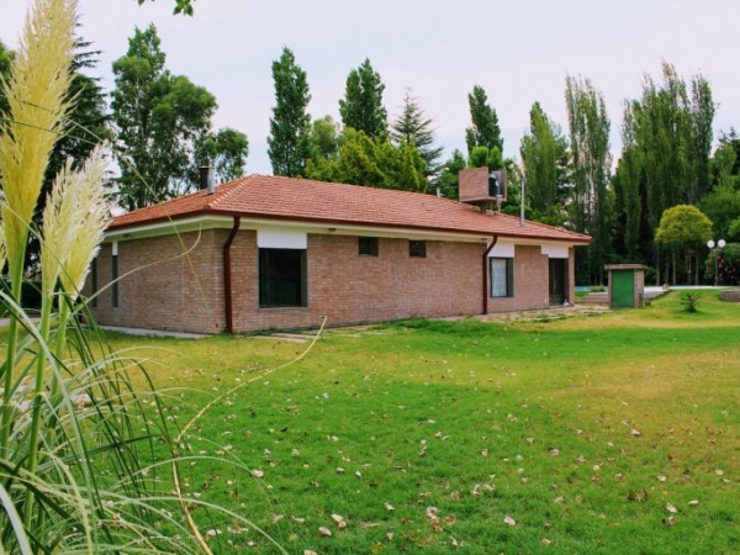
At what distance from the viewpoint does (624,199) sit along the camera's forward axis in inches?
1482

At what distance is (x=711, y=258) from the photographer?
33667 mm

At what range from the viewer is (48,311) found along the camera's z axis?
3.77ft

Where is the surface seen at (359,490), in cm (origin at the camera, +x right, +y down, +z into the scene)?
(-7, 135, 385)

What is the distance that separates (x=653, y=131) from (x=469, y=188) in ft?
71.2

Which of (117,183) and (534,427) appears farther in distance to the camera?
(534,427)

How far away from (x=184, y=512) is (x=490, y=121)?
133ft

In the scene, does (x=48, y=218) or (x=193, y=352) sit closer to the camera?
(x=48, y=218)

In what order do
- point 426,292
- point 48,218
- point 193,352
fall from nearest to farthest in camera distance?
point 48,218, point 193,352, point 426,292

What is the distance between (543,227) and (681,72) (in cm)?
2377

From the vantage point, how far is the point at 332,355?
32.3 feet

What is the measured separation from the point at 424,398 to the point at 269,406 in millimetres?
1640

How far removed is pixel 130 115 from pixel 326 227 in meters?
24.1

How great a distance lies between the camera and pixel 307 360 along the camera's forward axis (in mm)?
9131

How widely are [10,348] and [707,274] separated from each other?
3948 centimetres

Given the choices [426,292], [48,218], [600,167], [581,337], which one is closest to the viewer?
[48,218]

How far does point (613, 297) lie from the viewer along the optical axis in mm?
21485

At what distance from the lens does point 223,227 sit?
514 inches

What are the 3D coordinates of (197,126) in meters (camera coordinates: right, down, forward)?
(-9.89, -8.69, 35.13)

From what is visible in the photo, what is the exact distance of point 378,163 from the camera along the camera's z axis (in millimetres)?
31657

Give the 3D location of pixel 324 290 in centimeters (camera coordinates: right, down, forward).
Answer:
(-109, 32, 1478)

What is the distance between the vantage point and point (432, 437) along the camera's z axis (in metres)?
5.06

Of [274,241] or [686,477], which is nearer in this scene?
[686,477]
